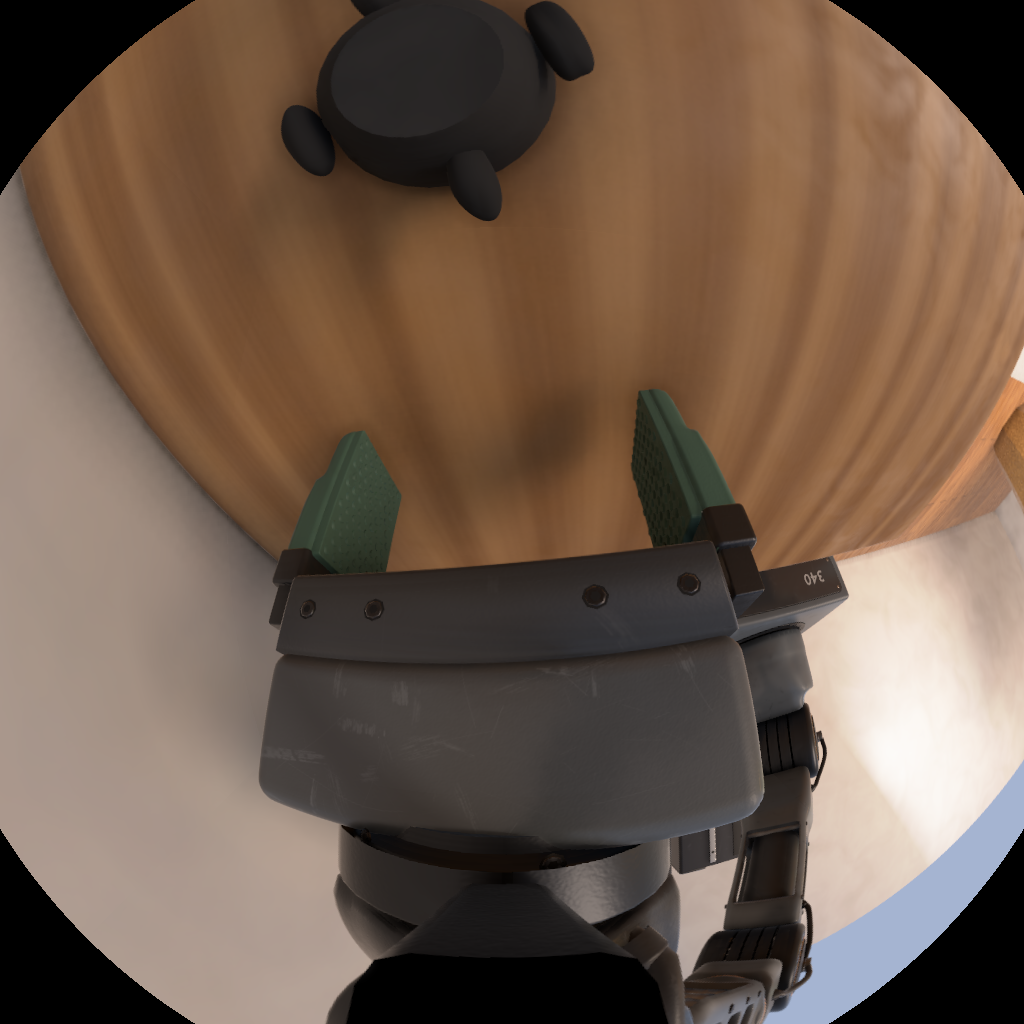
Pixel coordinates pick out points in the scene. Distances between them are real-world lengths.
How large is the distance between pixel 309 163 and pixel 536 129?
0.051 metres

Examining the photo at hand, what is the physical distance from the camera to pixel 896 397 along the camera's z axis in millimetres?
110

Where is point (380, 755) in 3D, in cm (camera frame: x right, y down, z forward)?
(-2.2, 4.1, 4.9)

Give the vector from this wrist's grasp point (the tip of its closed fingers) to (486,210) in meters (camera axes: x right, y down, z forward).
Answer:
(-0.002, -0.039, -0.072)

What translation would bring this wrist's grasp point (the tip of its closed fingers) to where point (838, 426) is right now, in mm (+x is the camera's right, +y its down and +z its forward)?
(174, -21, 3)

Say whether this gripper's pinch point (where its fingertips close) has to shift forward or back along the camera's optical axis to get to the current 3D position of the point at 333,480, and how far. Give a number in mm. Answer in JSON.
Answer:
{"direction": "back", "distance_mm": 24}

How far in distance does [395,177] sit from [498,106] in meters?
0.032

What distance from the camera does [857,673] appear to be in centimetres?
160.3

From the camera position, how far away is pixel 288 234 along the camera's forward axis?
74mm

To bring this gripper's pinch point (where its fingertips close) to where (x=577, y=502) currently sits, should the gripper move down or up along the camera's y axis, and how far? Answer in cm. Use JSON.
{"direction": "down", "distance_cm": 1.9}

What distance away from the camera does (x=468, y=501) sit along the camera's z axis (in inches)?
7.09

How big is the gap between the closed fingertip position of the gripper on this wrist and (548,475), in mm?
42

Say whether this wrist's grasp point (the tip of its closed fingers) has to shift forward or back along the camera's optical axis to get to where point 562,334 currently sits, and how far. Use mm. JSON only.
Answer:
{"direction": "back", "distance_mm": 19}

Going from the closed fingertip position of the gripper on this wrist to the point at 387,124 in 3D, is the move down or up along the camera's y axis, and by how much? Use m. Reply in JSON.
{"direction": "up", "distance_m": 0.047}

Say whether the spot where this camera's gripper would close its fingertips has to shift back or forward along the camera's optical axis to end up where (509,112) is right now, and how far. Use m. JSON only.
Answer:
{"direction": "back", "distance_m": 0.091}

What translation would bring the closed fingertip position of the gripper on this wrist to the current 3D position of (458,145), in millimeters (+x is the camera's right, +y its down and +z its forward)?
(-7, -47, -86)

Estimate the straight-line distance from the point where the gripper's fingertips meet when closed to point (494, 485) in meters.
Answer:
0.043

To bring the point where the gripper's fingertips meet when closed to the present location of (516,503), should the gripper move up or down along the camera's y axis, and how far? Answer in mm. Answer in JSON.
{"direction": "down", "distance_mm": 19}

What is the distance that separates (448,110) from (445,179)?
2.5 centimetres

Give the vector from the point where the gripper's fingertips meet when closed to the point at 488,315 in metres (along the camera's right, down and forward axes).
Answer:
(-0.005, -0.040, -0.024)
